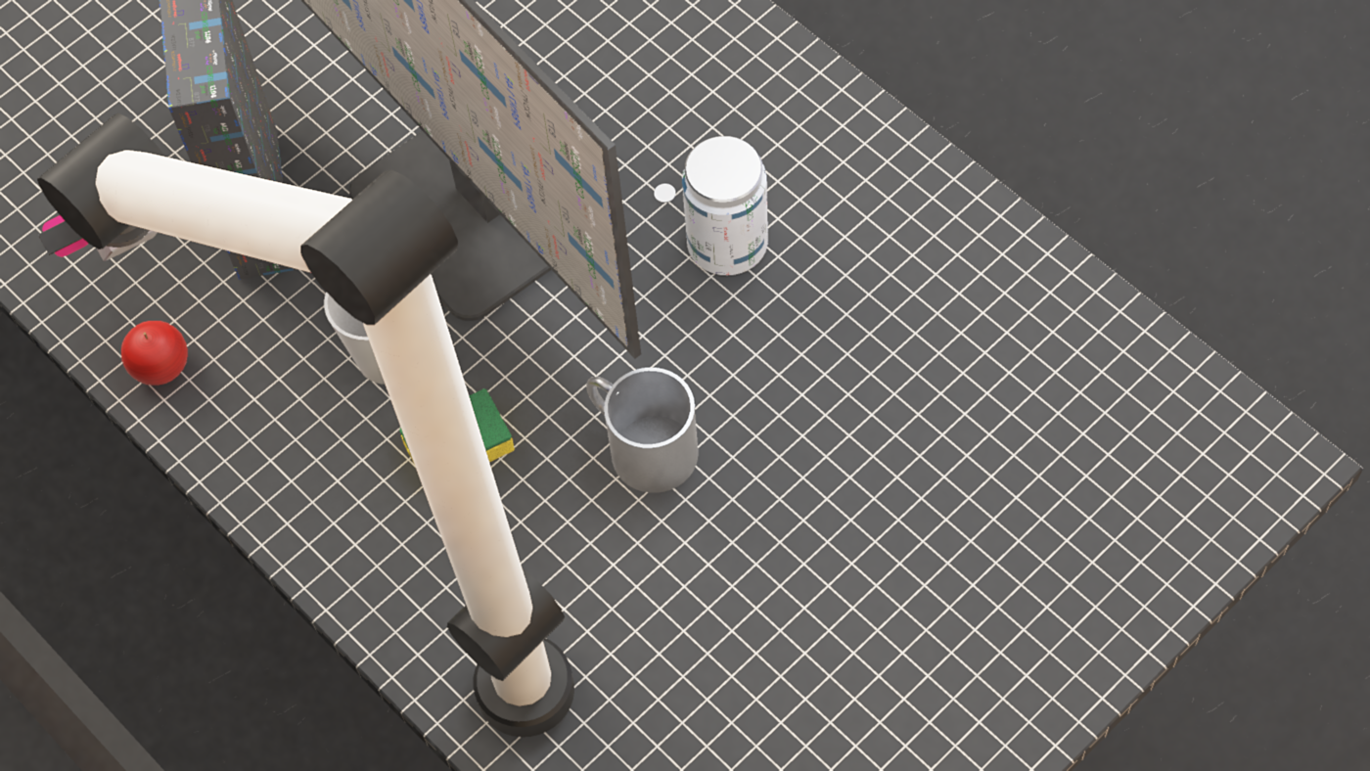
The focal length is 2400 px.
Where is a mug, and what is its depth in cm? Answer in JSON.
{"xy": [649, 428], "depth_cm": 235.2}
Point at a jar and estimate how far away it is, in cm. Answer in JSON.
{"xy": [725, 205], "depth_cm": 231.8}
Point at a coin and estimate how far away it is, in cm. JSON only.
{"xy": [664, 193], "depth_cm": 248.1}
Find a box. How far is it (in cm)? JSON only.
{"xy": [219, 100], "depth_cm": 218.8}
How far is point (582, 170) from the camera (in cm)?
205.5
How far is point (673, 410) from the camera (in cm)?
233.6
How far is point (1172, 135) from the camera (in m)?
3.374
